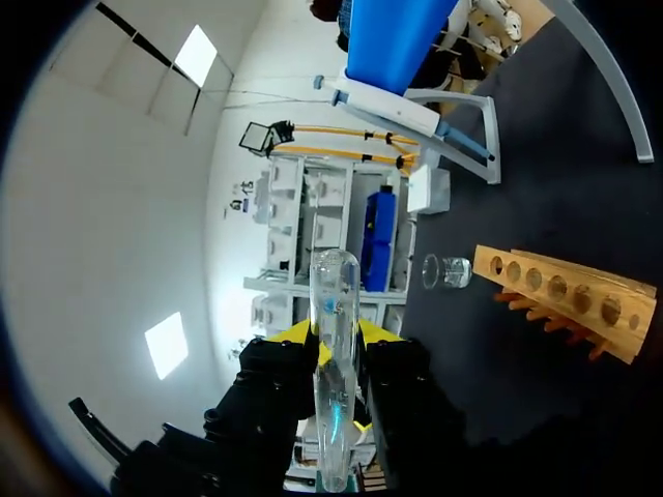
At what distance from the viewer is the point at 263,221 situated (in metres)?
2.35

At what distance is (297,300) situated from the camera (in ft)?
7.80

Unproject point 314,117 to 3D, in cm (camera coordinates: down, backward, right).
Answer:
(-143.7, -222.0, -24.7)

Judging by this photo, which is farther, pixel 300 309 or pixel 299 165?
pixel 300 309

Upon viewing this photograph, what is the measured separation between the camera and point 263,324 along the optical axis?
199.7 cm

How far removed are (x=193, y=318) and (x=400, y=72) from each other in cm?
293.3

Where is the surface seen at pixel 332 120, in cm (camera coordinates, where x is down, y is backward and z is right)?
(-138.5, -221.9, -4.4)

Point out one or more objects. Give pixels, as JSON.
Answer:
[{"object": "test tube", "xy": [334, 281]}]

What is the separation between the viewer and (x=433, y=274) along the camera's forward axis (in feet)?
1.23

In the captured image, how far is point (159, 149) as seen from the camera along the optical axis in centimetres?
135.9

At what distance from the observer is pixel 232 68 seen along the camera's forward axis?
6.781ft

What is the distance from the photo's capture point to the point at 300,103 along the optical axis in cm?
220.3

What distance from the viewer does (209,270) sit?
2422 millimetres

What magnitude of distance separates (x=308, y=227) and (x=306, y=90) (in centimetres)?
170.0

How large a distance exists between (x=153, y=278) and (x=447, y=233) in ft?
7.45

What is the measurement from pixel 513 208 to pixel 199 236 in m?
2.82

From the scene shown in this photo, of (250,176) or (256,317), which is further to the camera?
(250,176)

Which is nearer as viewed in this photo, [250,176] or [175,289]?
[175,289]
